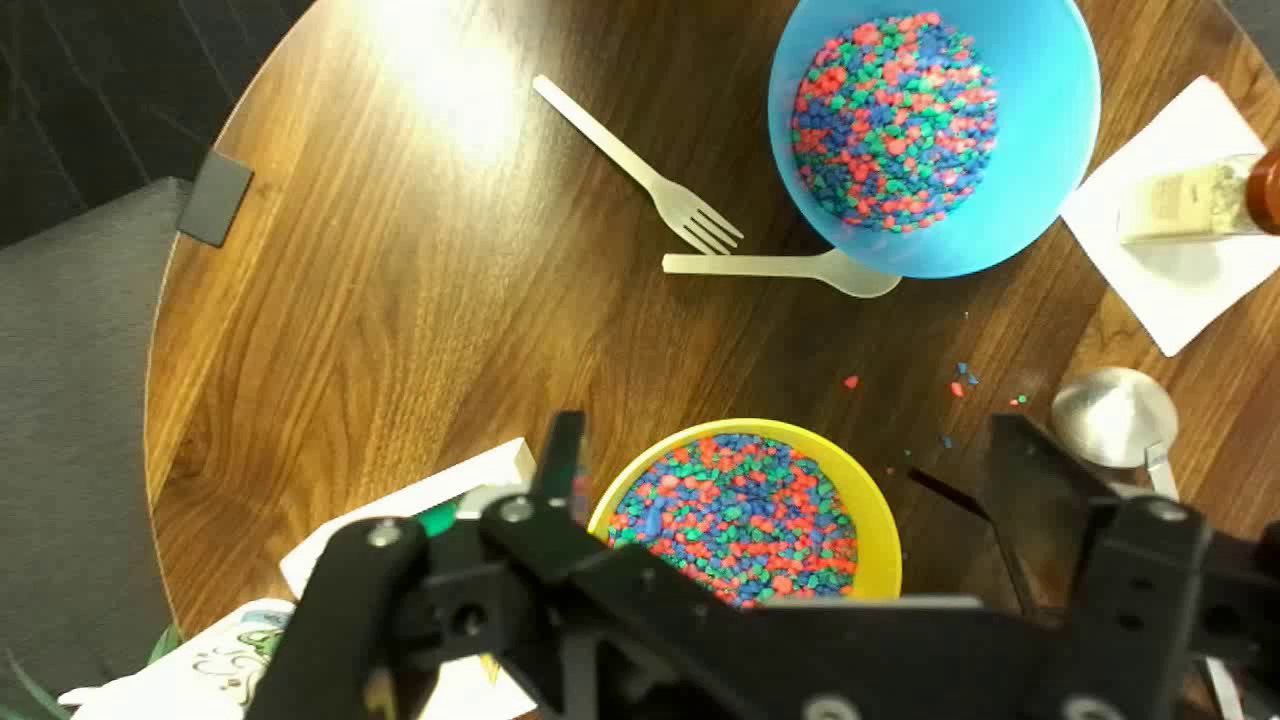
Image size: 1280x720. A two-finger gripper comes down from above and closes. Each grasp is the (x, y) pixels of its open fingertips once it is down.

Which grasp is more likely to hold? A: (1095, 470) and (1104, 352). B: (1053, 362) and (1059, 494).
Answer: A

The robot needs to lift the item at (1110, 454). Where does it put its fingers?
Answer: [[1054, 462], [1155, 364]]

